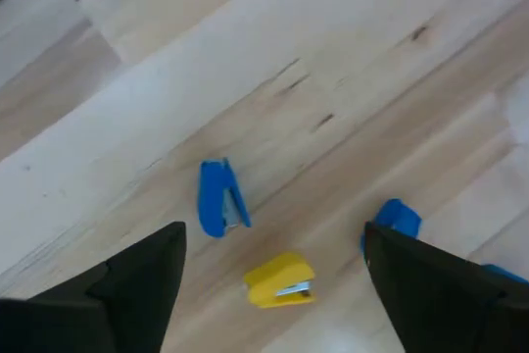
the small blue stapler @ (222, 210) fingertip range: 0.056m.
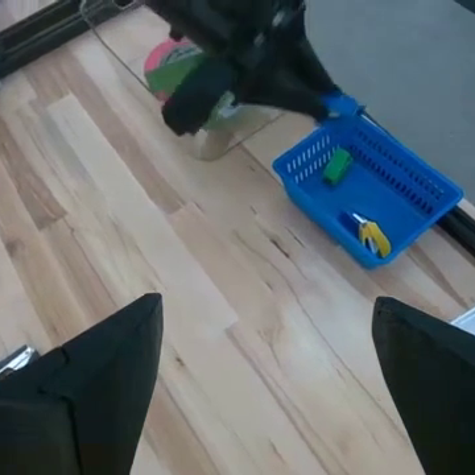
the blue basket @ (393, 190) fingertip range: 0.403m.
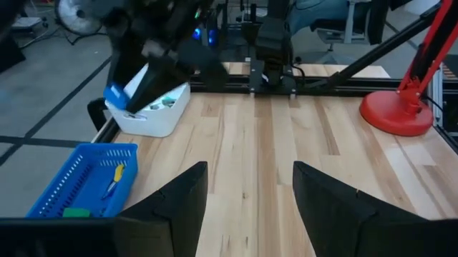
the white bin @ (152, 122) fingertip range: 0.417m.
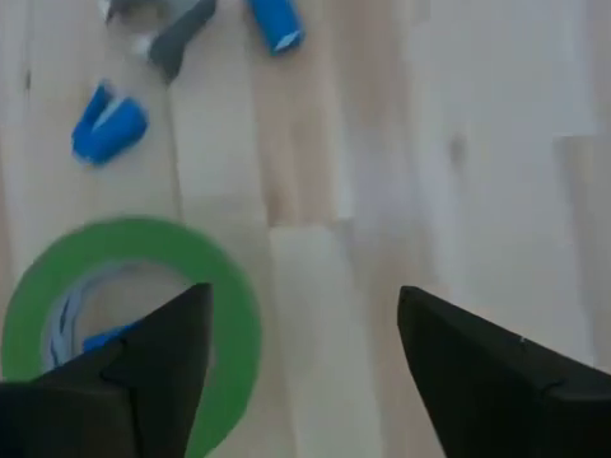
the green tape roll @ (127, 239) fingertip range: 0.112m.
